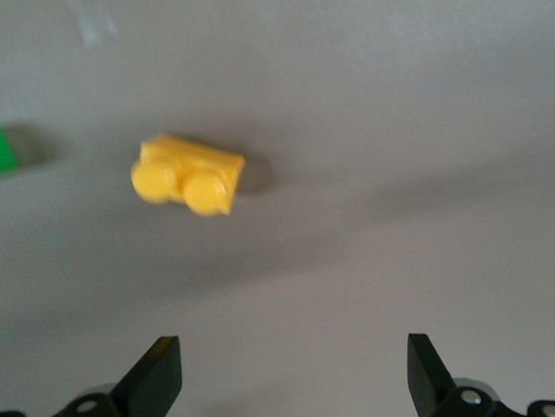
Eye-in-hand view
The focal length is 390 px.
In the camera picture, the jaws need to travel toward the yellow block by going up.
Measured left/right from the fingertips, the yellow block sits 0.081 meters left.
